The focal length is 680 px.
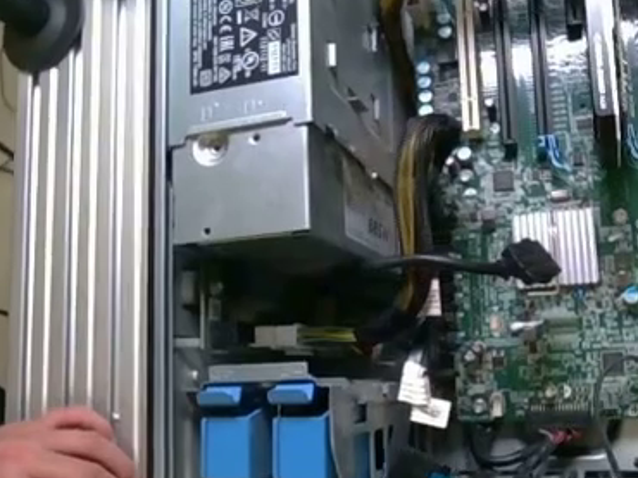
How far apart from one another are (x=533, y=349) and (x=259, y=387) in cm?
16.4

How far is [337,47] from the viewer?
316mm

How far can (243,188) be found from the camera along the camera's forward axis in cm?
28.3

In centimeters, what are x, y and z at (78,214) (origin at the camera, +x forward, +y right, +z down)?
(54.3, -18.5, -1.8)

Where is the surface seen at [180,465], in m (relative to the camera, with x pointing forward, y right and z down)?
(0.285, -0.059, 0.096)

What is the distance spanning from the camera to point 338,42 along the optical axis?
31.8 cm

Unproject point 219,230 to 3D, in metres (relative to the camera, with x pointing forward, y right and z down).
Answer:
(0.284, -0.040, -0.003)

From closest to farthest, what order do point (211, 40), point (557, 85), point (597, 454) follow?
point (211, 40), point (597, 454), point (557, 85)

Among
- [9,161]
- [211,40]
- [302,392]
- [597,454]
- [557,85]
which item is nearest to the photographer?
[302,392]

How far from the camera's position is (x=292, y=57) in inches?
11.18

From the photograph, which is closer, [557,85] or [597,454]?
[597,454]

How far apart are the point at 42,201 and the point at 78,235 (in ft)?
0.149

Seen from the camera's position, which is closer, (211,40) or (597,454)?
(211,40)

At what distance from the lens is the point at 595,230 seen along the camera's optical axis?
36.1cm

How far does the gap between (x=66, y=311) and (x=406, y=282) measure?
31.2 cm

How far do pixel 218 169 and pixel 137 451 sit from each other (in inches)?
10.85

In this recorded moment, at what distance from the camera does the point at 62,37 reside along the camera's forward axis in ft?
1.861

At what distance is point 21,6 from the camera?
1.806 ft

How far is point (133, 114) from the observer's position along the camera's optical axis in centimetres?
53.7

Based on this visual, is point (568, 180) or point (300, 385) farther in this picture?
point (568, 180)

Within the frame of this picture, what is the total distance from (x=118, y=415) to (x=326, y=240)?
28.5 centimetres

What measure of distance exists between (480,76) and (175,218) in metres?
0.206

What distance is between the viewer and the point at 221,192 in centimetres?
28.7
